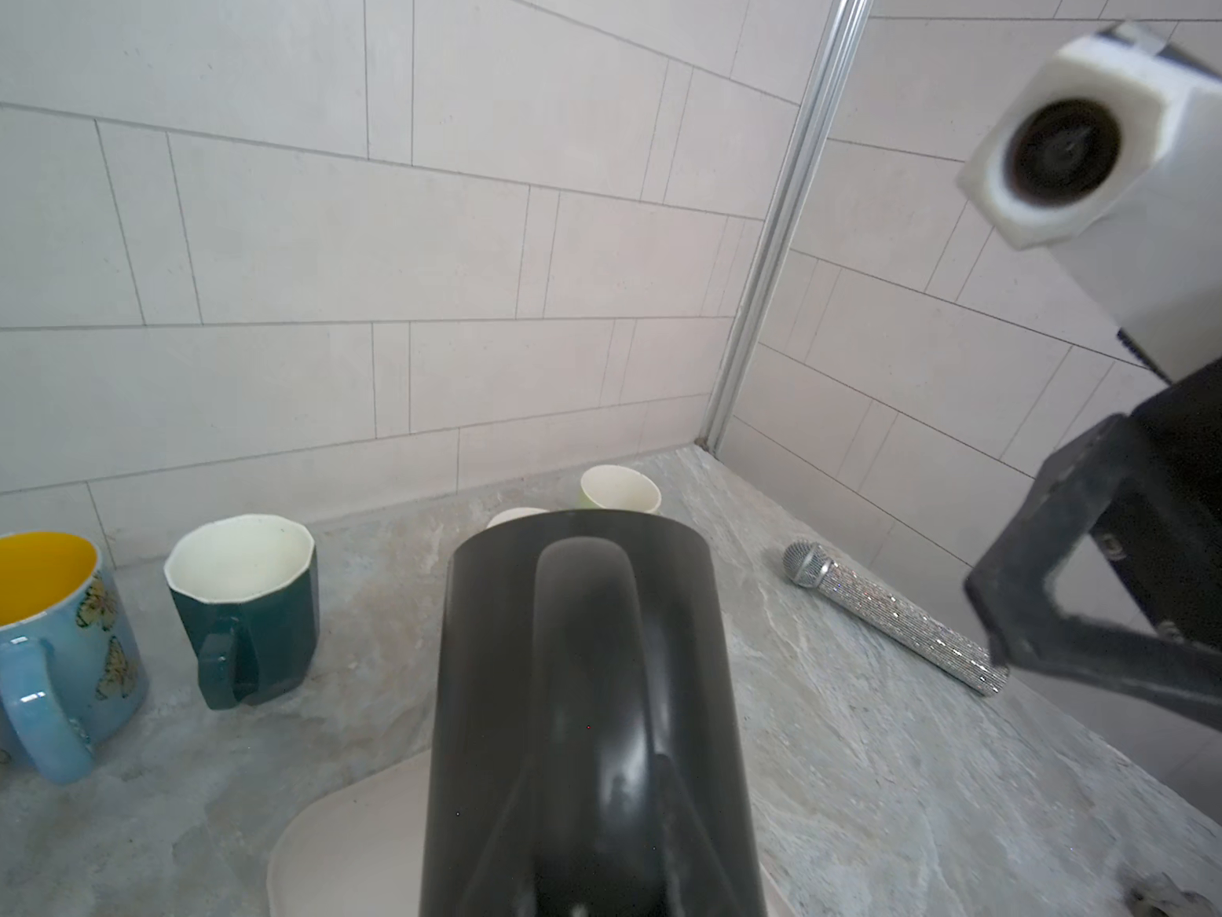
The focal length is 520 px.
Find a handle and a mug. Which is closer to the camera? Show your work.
Handle: pixel (56, 742), depth ≈ 28.0 cm
Mug: pixel (239, 568), depth ≈ 37.8 cm
Comparison: 28.0 < 37.8
Answer: handle
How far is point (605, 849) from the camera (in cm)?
6.2
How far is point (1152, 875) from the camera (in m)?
0.410
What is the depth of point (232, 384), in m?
0.474
